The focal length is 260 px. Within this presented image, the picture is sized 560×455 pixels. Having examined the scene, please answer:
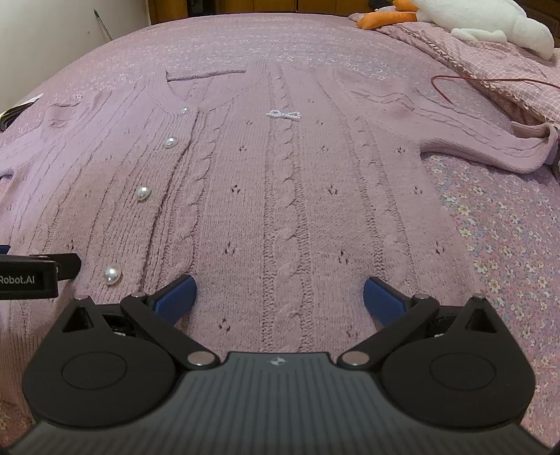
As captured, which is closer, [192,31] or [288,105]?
[288,105]

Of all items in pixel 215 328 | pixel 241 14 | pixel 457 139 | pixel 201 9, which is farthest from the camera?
pixel 201 9

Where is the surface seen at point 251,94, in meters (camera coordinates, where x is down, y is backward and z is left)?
(-0.141, -0.272, 0.031)

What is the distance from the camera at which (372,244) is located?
0.150 meters

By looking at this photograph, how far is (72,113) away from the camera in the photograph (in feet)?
0.895

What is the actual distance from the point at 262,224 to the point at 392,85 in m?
0.313

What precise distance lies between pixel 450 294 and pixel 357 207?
0.083 m

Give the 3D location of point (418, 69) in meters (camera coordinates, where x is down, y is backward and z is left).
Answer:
(-0.315, -0.428, -0.292)

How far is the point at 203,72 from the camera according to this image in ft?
1.099

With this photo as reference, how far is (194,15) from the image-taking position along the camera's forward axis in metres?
2.200

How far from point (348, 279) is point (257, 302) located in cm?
5.0

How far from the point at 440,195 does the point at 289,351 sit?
0.539 ft

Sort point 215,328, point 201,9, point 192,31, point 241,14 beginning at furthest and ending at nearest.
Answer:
1. point 201,9
2. point 241,14
3. point 192,31
4. point 215,328

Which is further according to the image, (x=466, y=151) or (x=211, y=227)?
(x=466, y=151)

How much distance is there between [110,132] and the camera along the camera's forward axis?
230mm

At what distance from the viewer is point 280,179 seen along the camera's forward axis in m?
0.184

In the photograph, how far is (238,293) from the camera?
0.430 feet

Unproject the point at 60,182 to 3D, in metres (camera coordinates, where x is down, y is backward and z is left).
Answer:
(-0.034, -0.179, 0.203)

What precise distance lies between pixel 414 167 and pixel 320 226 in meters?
0.105

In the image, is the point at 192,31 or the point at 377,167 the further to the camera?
the point at 192,31

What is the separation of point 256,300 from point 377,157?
151 millimetres

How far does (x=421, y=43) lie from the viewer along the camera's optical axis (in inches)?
23.95

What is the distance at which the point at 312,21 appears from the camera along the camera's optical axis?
80.9 cm
